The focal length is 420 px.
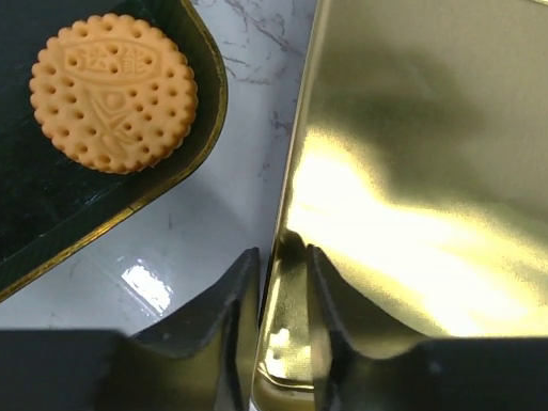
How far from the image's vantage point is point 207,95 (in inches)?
5.12

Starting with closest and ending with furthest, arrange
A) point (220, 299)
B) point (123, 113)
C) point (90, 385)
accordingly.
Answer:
point (90, 385) < point (220, 299) < point (123, 113)

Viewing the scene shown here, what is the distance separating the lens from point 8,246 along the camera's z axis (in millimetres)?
139

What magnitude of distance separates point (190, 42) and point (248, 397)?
10.7 centimetres

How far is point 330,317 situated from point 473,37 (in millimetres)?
125

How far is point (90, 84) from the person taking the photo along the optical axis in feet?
0.41

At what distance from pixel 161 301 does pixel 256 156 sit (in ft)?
0.20

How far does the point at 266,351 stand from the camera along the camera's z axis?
15.6 cm

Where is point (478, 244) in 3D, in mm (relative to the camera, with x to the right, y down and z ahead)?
(80, 16, 161)

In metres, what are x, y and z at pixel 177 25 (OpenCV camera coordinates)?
(-0.029, -0.055, 0.127)

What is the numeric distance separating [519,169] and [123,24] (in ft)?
0.49

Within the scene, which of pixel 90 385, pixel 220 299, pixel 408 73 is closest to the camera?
pixel 90 385

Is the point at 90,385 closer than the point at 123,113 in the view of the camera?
Yes

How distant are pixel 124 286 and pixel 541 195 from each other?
16.3 centimetres

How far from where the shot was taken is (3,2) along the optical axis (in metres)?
0.13

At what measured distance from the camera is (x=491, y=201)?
0.16 metres

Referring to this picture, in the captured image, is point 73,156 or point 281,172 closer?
point 73,156

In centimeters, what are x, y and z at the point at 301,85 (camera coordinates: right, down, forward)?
(1.0, -4.2, 14.6)

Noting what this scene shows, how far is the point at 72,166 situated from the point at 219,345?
9.4 centimetres

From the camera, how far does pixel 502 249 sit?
163 mm

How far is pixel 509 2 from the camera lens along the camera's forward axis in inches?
5.99

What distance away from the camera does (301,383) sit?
0.523 feet

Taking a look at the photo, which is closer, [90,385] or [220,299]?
[90,385]
